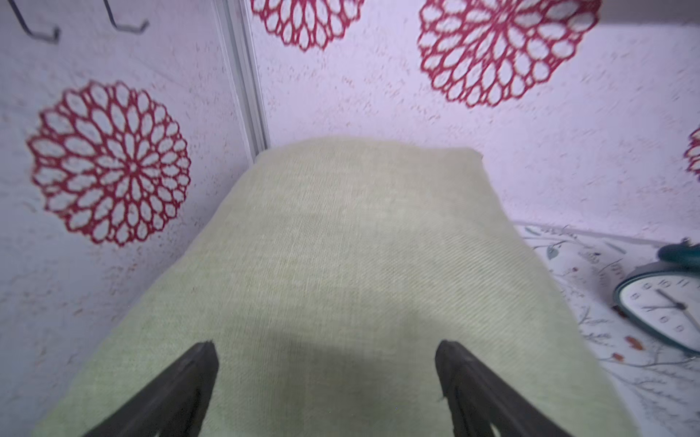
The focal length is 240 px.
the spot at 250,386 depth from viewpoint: 139 millimeters
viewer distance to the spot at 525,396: 63 millimeters
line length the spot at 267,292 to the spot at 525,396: 132 millimeters
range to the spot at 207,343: 88 millimeters
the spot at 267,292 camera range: 158 millimeters
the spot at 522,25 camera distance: 309 millimeters
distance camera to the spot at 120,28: 247 millimeters
